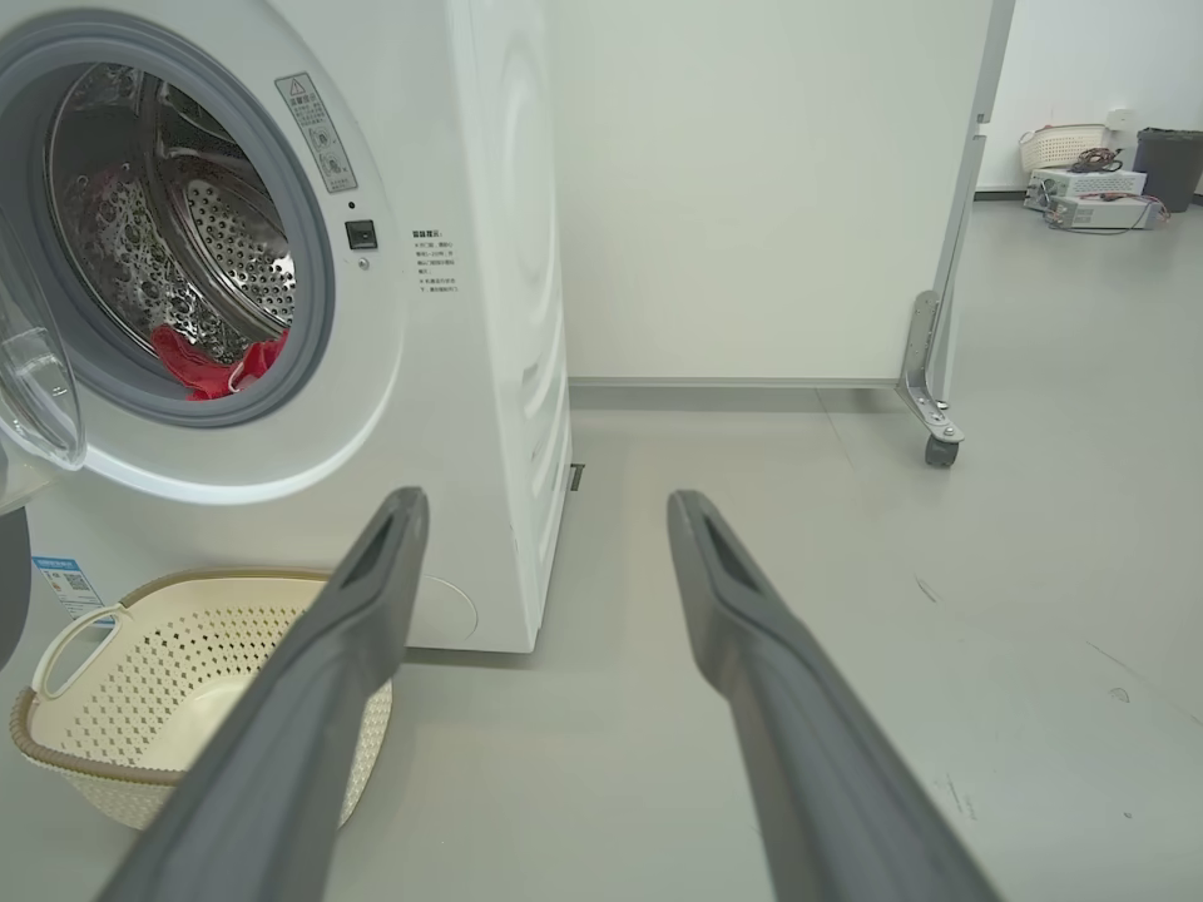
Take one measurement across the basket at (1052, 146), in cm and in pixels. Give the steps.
Actual span: about 32.1 cm
Edge pixels: (1020, 152), (1106, 138)
Span in pixels = sqrt((1106 - 1020)^2 + (152 - 138)^2) = 87 px
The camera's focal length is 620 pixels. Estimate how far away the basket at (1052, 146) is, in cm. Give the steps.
Distance from the camera = focal length * actual span / span in pixels = 620 * 32.1 / 87 = 228.8 cm
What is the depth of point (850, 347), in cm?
103.4
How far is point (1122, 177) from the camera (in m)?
2.09
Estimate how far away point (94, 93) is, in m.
0.57
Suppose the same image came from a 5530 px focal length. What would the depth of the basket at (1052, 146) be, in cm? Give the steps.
Distance from the camera = focal length * actual span / span in pixels = 5530 * 32.1 / 87 = 2040.4 cm
